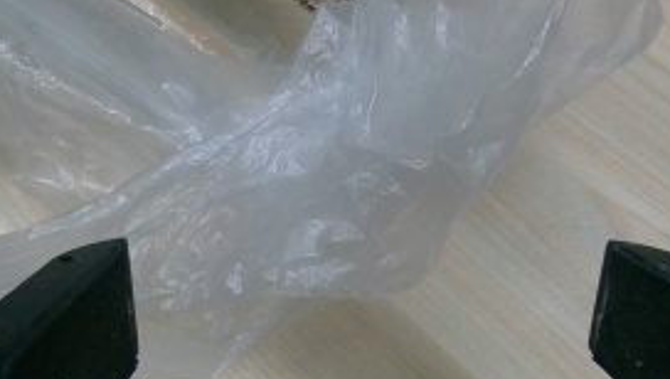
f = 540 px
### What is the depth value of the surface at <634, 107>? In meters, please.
0.181

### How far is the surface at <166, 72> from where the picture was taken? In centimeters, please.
19.1

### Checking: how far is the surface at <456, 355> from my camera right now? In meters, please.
0.160

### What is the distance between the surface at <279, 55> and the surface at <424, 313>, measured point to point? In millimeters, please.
102

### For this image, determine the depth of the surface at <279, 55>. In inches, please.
7.6

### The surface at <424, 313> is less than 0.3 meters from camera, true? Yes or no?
Yes.

